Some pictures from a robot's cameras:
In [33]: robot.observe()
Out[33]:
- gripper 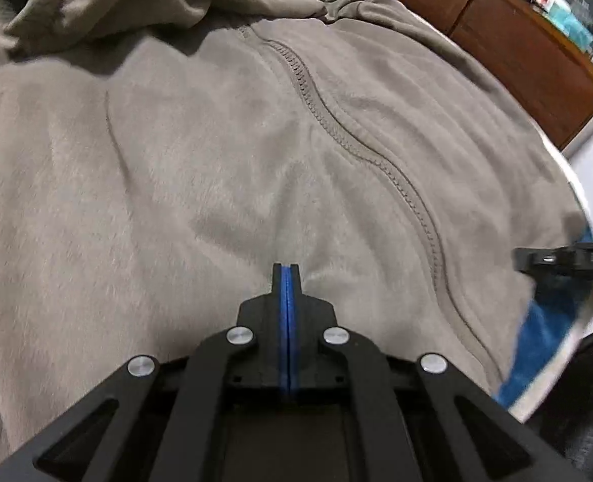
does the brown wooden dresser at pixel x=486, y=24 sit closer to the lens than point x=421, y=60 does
no
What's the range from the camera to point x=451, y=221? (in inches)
6.0 in
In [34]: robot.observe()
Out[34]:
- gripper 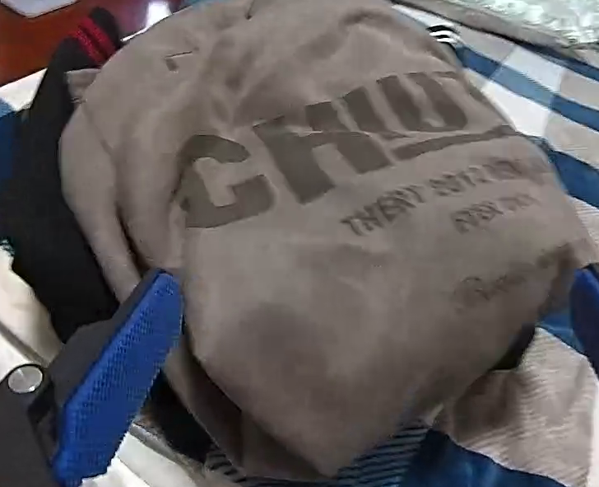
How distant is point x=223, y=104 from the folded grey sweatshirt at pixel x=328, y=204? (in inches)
4.2 in
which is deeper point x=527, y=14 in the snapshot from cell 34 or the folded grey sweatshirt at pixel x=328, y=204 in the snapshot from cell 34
point x=527, y=14 in the snapshot from cell 34
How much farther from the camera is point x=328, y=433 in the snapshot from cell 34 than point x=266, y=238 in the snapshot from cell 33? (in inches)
4.8 in
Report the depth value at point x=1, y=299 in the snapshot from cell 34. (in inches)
15.1 in
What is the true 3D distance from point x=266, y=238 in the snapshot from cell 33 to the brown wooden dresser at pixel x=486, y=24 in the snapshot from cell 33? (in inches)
38.5 in
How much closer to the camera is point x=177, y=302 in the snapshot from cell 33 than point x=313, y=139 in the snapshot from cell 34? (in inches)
8.2 in
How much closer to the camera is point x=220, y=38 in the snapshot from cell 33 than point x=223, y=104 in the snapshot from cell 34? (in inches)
5.9 in
